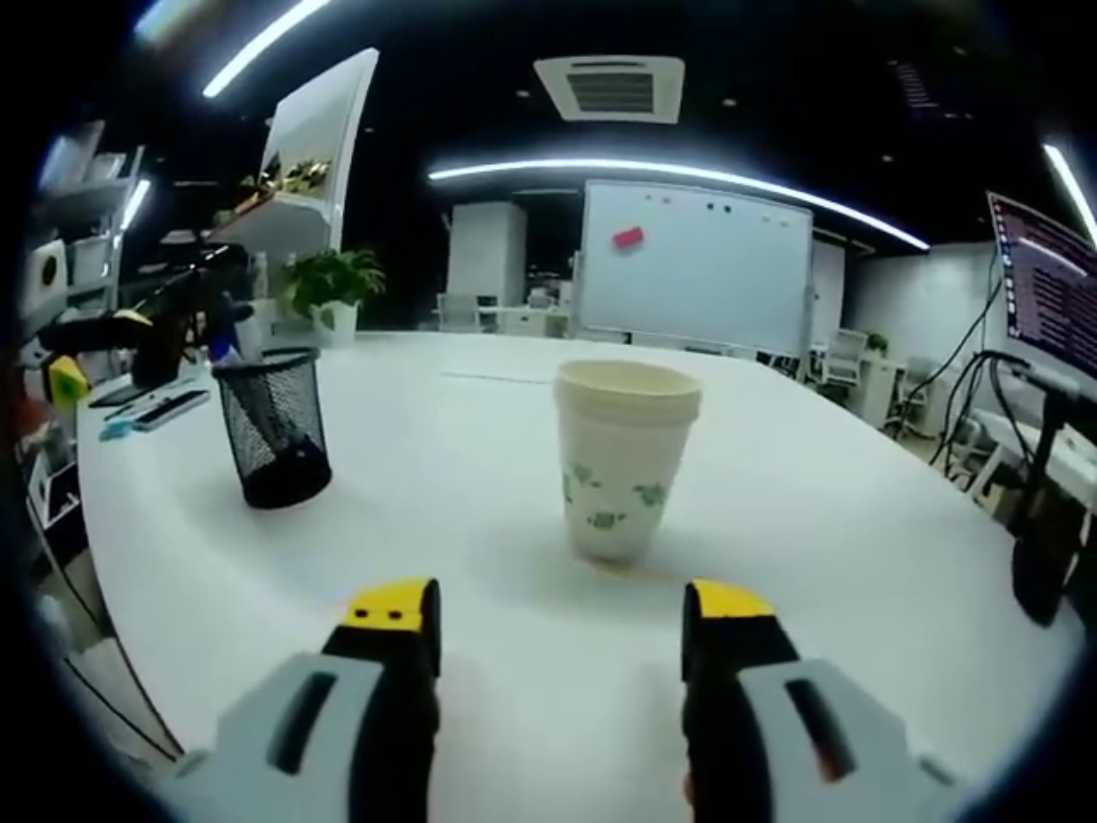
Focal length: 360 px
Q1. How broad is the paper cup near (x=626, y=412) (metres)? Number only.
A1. 0.055

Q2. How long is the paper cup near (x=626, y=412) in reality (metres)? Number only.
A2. 0.111

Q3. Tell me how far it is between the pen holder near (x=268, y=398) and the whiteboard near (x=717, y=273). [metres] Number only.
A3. 1.336

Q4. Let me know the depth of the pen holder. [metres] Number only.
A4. 0.167

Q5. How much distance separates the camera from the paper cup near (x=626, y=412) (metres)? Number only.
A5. 0.143

